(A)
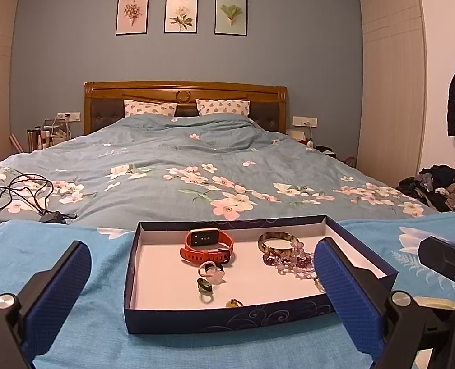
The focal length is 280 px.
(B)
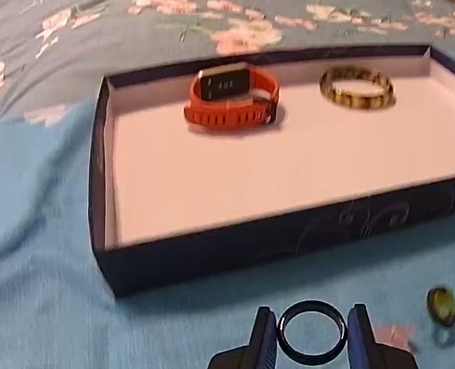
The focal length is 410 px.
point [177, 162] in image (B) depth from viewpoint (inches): 10.0
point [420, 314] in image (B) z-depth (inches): 6.2
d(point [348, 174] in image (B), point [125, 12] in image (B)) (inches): 22.2
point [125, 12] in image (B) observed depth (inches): 25.4
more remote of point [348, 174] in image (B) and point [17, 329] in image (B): point [348, 174] in image (B)
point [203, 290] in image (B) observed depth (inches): 7.0
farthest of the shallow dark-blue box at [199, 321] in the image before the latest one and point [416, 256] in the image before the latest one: point [416, 256] in the image before the latest one
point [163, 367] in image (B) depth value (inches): 5.9
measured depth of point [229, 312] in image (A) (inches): 8.9
